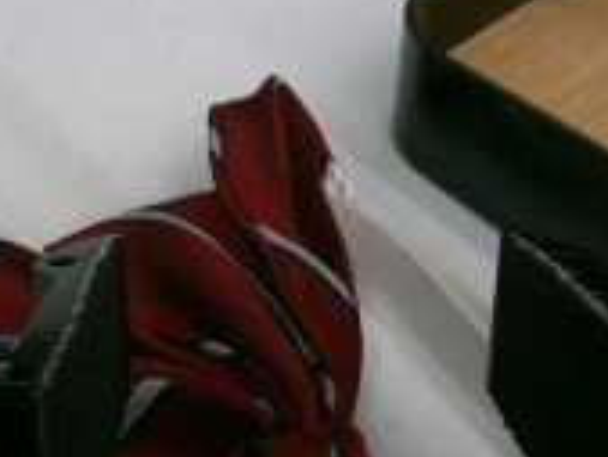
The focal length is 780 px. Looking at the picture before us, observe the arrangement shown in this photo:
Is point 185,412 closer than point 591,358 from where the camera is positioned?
No

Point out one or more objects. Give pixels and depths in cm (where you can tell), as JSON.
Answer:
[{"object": "tray", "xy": [545, 142], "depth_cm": 13.9}, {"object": "bow tie", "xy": [242, 376]}, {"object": "white strap", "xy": [437, 322], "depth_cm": 14.4}]

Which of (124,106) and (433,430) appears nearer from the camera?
(433,430)

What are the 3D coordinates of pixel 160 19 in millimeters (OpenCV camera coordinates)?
(-38, -54, 204)

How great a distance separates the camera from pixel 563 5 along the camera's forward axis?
196 millimetres

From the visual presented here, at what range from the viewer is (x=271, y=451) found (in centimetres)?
9.9

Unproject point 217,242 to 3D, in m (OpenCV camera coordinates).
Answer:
(-0.014, 0.002, 0.125)

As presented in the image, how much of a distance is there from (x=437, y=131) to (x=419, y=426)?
0.059m

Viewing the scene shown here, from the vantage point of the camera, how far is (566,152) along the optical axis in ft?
0.449

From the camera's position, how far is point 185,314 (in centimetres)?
11.8

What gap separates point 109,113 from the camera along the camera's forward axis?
179 millimetres

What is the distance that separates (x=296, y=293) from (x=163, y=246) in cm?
2.3

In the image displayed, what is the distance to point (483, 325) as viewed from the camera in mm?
144

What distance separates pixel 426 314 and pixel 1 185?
3.61 inches

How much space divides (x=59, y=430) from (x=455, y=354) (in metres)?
0.088

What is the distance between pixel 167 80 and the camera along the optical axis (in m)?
0.187

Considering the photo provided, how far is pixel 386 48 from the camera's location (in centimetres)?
20.0

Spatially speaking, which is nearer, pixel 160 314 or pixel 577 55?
pixel 160 314
